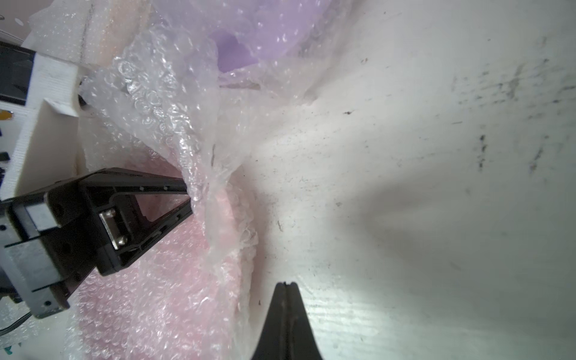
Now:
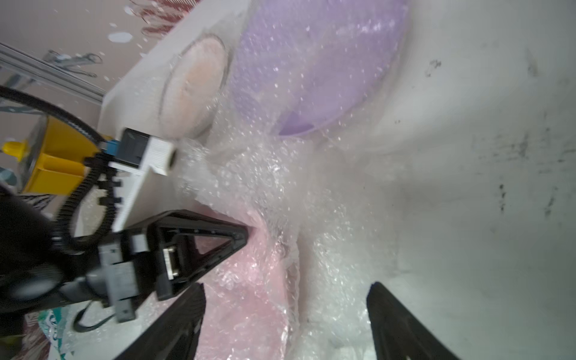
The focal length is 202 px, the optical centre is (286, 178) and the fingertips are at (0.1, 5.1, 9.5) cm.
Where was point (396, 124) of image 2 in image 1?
[362, 62]
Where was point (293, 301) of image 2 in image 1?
[245, 272]
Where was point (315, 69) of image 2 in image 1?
out of view
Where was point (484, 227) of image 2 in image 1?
[458, 188]
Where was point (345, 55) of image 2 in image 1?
out of view
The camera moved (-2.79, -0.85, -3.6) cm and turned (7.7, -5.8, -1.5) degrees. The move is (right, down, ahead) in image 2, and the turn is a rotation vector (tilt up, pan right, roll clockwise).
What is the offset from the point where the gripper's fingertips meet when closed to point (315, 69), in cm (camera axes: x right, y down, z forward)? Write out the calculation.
In image 1: out of view, so can't triangulate
Depth: about 19.4 cm
Right of the camera: about 2.8 cm
Down from the camera: about -9.7 cm
From the fingertips = (right, down, depth) - fingertips = (2.8, -9.7, 19.4) - (0.1, 5.1, 9.5) = (2.7, -14.8, 9.9) cm
If I closed now, would that point be between the fingertips? no
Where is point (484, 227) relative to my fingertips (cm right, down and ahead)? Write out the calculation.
In image 1: (458, 188)
Lens distortion: small
Without the rotation = (458, 188) rotated by (-7.7, 5.8, 1.5) degrees = (500, 223)
Disparity in x = 500 - 484 = 16 px
Pixels from centre = 500 - 286 = 214 px
Depth = (focal length * move right - pixels from centre * move ahead) / disparity = (202 * (-2.79) - 214 * (-3.6)) / 16 = (-563.58 - (-770.4)) / 16 = 206.82 / 16 = 12.9 cm
Right of the camera: about 12.7 cm
Down from the camera: about 2.9 cm
From the fingertips = (right, down, depth) - fingertips = (12.7, 2.9, 12.9) - (0.1, 5.1, 9.5) = (12.6, -2.2, 3.4) cm
If I closed now, would that point be between the fingertips? no
